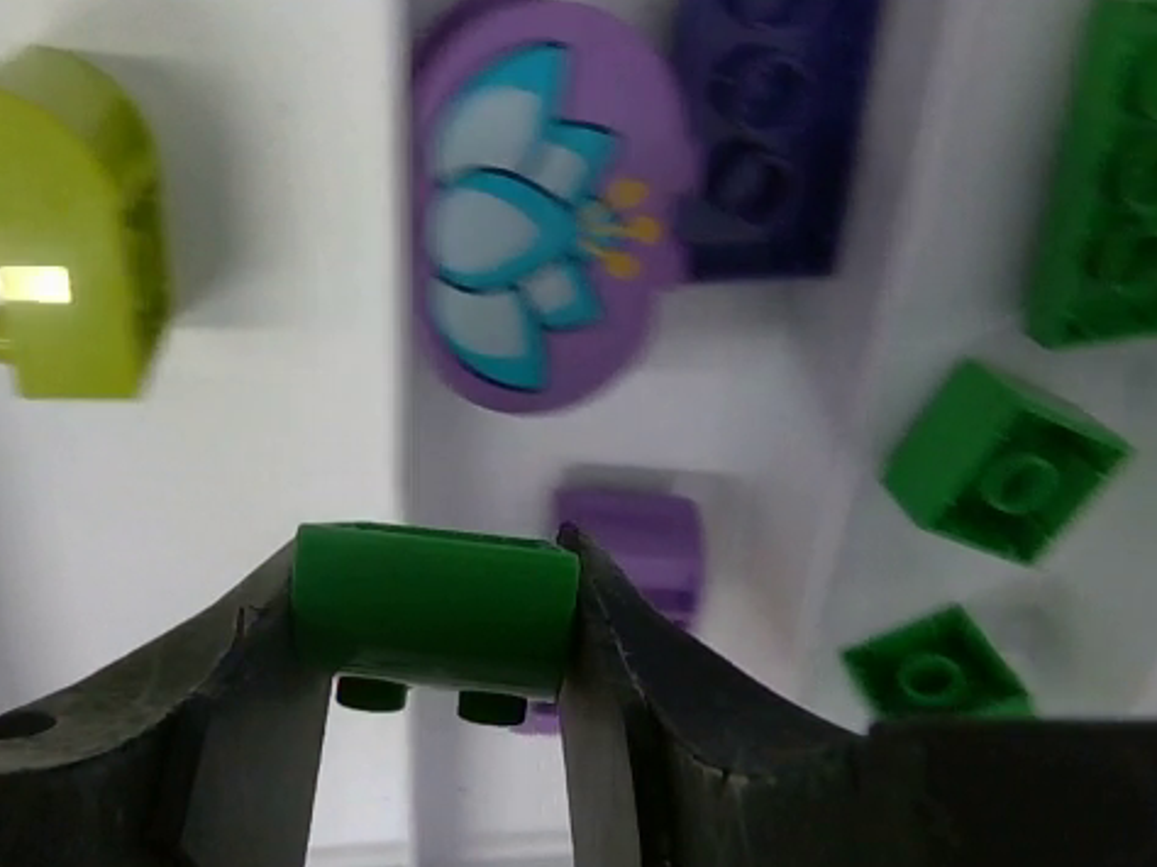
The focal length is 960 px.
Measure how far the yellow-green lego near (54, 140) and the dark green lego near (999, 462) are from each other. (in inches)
7 inches
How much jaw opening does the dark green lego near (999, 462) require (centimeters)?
4 centimeters
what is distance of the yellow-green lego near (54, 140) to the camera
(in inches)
5 inches
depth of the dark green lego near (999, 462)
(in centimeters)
19 centimeters
